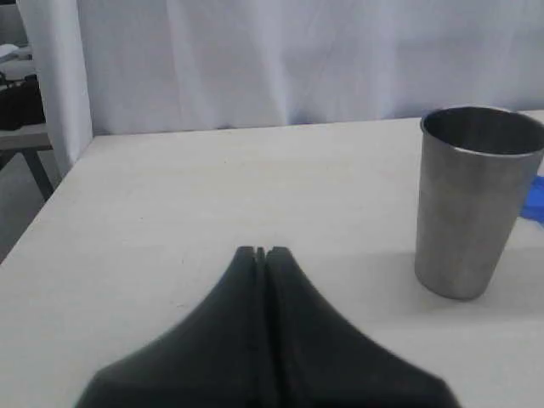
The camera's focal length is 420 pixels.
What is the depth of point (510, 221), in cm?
31.5
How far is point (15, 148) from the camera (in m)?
0.783
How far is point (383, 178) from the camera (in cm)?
53.3
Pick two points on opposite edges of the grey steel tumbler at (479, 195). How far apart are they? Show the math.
True size ≈ 15.9 cm
Edges: (475, 297), (483, 107)
Size in pixels = √((483 - 475)² + (297 - 107)²) = 190 px
